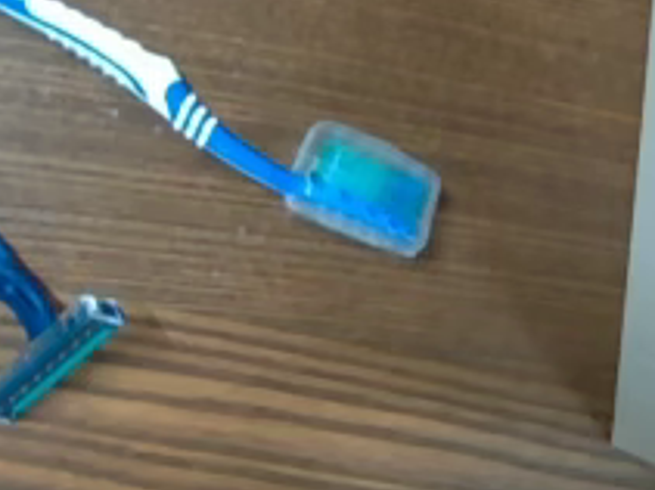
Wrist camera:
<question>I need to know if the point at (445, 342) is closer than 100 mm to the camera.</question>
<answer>no</answer>
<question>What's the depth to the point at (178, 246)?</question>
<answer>250 mm</answer>
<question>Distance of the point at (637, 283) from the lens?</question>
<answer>266 mm</answer>
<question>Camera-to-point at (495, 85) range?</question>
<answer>263 mm</answer>
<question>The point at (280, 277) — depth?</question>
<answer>254 mm</answer>
